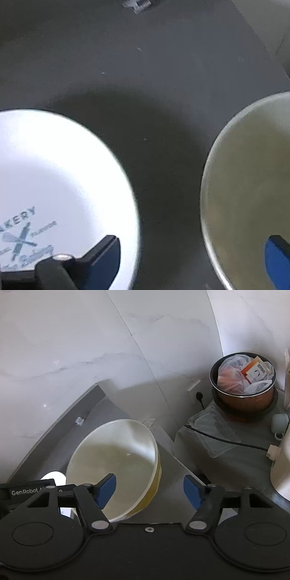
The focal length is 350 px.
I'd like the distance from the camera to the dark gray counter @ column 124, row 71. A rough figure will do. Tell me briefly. Roughly 308 mm from the viewpoint.
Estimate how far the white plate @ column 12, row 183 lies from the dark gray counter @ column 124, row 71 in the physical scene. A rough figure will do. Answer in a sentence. The distance is about 138 mm.
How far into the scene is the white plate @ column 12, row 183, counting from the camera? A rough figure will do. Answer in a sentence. That's 249 mm.
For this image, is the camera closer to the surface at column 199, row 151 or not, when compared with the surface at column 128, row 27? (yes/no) Yes
